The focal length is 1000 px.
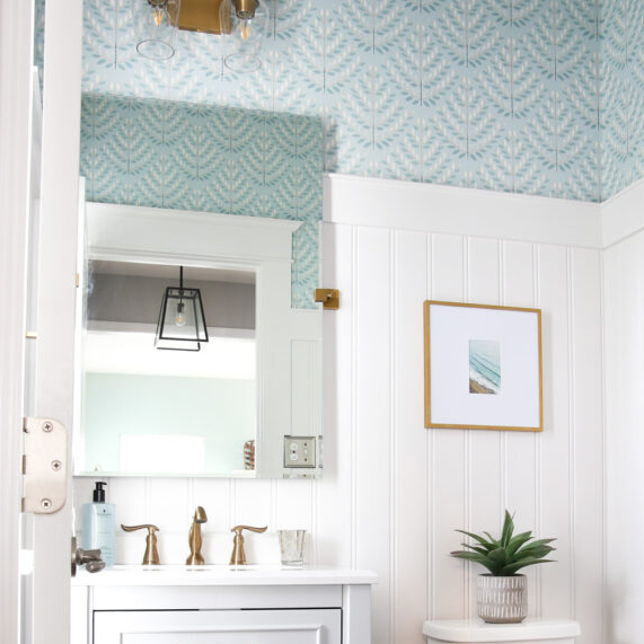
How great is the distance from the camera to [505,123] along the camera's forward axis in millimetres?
3024

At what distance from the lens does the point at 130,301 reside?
258cm

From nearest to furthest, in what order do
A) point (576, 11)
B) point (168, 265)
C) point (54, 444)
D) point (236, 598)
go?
point (54, 444) → point (236, 598) → point (168, 265) → point (576, 11)

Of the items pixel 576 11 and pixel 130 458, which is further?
pixel 576 11

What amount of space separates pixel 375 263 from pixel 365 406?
0.41 meters

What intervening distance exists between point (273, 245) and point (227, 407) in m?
0.46

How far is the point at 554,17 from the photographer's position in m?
3.10

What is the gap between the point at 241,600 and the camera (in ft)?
7.31

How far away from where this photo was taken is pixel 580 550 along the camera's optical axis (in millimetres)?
2865

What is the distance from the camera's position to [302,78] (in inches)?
113

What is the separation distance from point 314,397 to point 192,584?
0.66 m

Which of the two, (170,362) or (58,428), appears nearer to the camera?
(58,428)

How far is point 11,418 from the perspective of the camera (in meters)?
0.97

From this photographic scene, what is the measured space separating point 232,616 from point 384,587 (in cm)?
61

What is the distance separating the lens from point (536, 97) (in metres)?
3.06

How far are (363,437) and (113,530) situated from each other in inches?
28.2

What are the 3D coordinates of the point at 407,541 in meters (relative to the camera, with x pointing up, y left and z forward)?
(-0.60, -0.24, 2.73)

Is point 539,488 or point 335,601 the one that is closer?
point 335,601

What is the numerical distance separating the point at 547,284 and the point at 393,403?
0.61m

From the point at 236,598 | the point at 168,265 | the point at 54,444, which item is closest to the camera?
the point at 54,444

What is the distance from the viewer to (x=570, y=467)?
114 inches

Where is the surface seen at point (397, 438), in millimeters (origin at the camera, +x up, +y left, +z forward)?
(-324, -210, 2772)

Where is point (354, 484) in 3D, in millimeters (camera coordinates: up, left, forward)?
(-444, -90, 2724)
